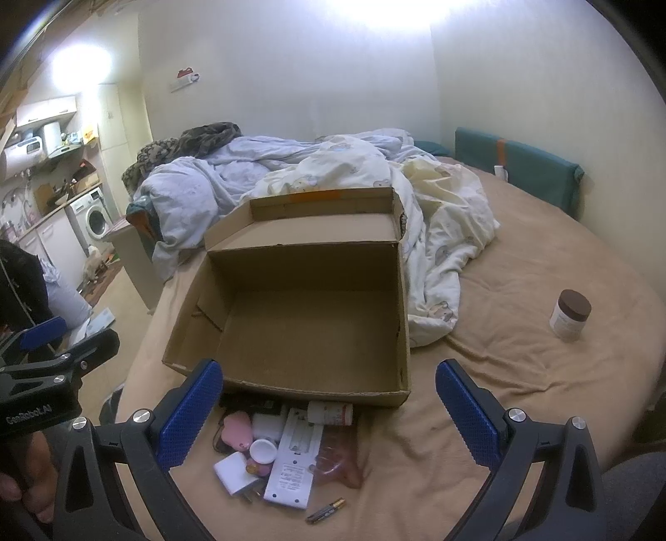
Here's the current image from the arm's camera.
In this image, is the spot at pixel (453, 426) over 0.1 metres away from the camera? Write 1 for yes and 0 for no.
1

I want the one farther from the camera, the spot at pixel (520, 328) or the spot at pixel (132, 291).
The spot at pixel (132, 291) lies farther out.

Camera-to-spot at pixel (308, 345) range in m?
The spot at pixel (308, 345) sits about 0.353 metres away.

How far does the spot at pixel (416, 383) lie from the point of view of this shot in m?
0.299 metres.

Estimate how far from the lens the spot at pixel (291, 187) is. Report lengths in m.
Maybe 0.500 metres.

